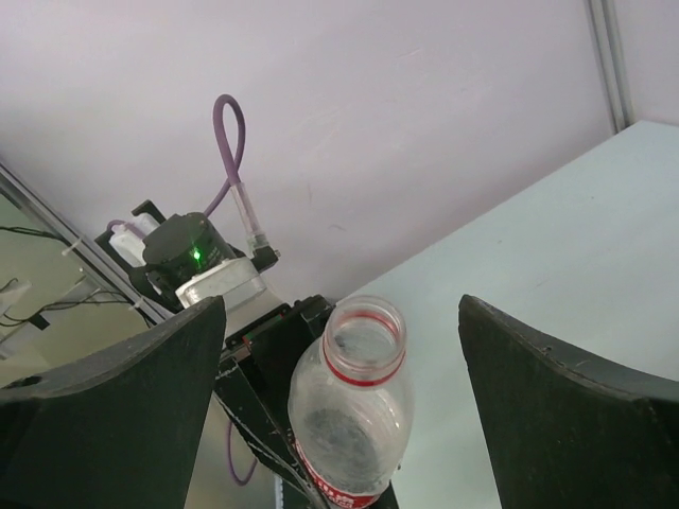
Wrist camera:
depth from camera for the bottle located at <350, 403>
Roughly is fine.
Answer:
18 cm
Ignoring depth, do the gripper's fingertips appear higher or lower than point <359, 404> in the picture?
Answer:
higher
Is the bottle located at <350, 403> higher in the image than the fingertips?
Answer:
no
